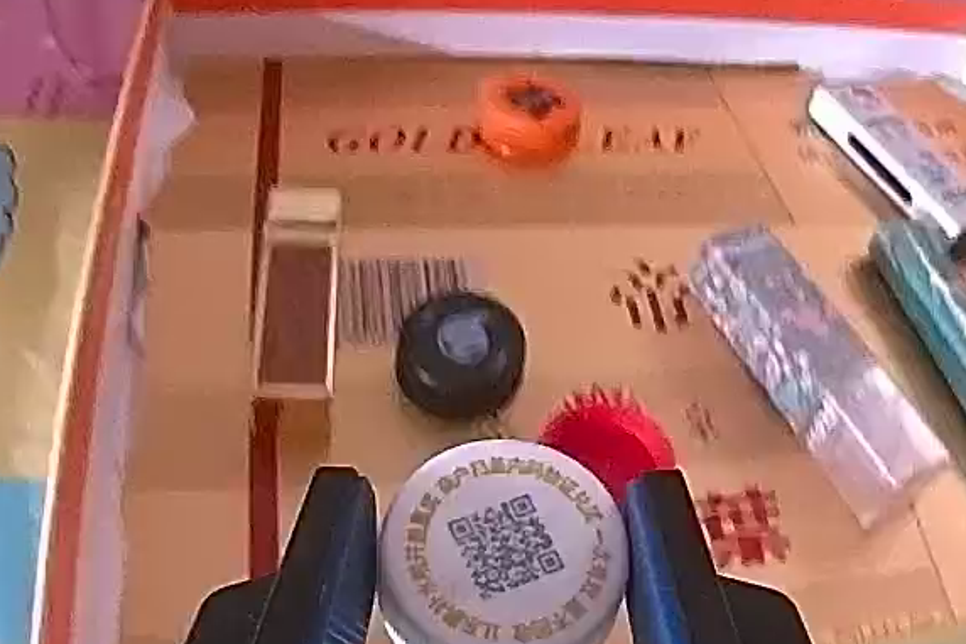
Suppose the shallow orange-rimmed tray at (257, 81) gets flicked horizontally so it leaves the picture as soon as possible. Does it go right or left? Left
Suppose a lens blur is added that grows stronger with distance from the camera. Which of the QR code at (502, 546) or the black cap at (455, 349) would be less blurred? The QR code
